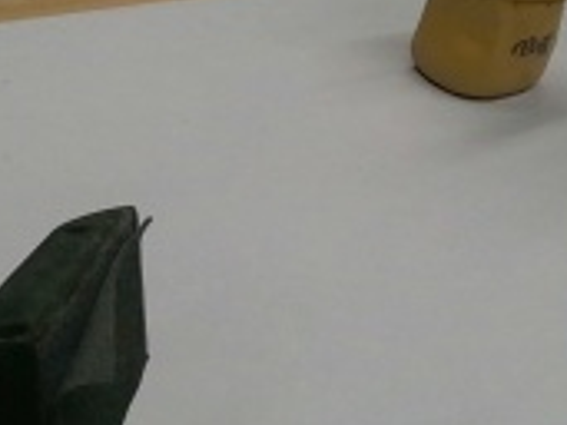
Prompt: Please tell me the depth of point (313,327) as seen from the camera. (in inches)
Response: 10.0 in

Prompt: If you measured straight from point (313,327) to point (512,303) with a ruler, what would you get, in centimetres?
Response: 8.2 cm

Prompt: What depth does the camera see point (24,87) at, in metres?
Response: 0.371 m

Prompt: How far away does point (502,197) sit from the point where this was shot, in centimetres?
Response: 34.0 cm

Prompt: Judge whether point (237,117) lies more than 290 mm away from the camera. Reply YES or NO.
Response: YES

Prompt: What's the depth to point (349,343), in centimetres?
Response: 24.9 cm

